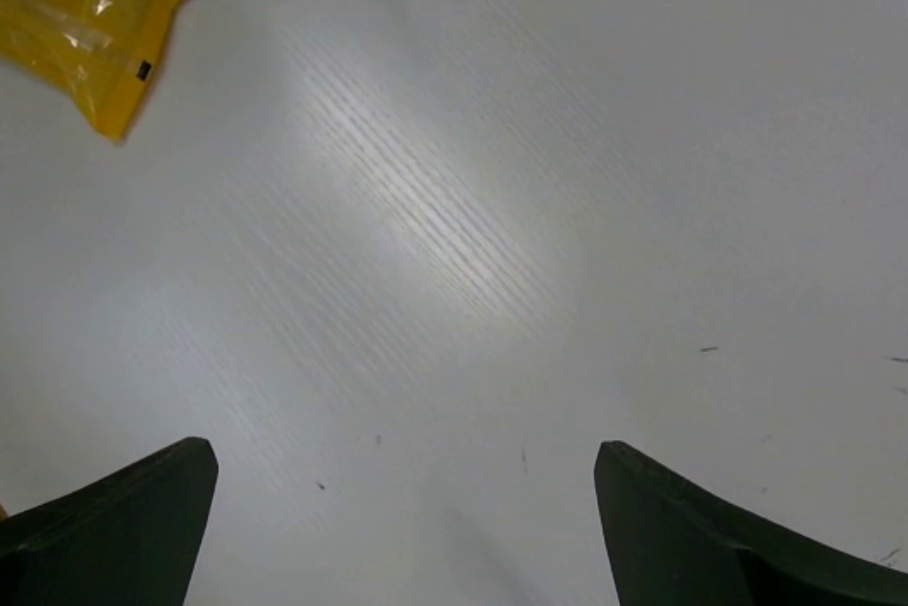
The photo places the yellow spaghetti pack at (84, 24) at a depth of 339 millimeters.
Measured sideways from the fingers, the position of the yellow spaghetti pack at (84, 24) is 172 millimeters to the left.
